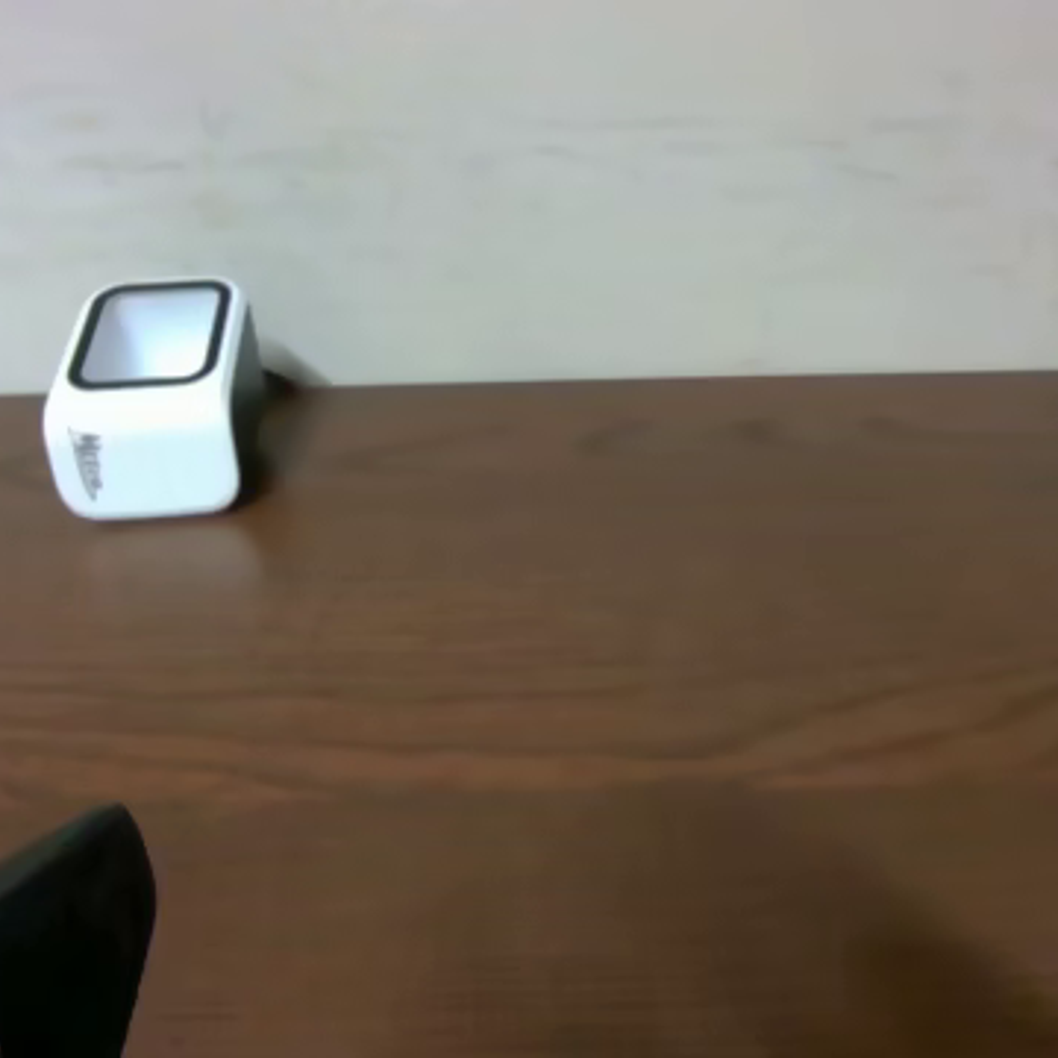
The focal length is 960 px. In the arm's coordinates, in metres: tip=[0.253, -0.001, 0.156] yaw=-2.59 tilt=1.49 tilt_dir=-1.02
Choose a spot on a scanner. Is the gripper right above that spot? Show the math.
Scanner: at (154, 398)
Where the gripper would land: below the picture
Error right in the picture ≈ -0.218 m
Error up in the picture ≈ 0.355 m
Picture right, in the arm's axes = (cos(yaw), sin(yaw)) = (cos(-2.59), sin(-2.59)) = (-0.852, -0.524)
Picture up, in the arm's axes = (-sin(yaw), cos(yaw)) = (0.524, -0.852)
Move = error right · picture right + error up · picture up = -0.218 · (-0.852, -0.524) + 0.355 · (0.524, -0.852) = (0.372, -0.188) m
New position = tip + move = (0.253, -0.001) + (0.372, -0.188) = (0.625, -0.189) m
Distance to move = √(0.372² + (-0.188)²) = 0.417 m
Lined up (within 0.02 m)? 0.417 ≥ 0.02, so no
